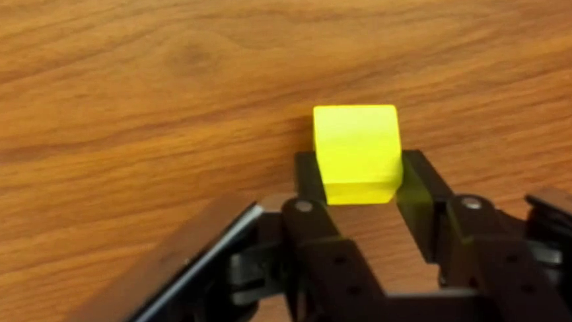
Does this frame include the yellow block? (Y/N)
=> Y.
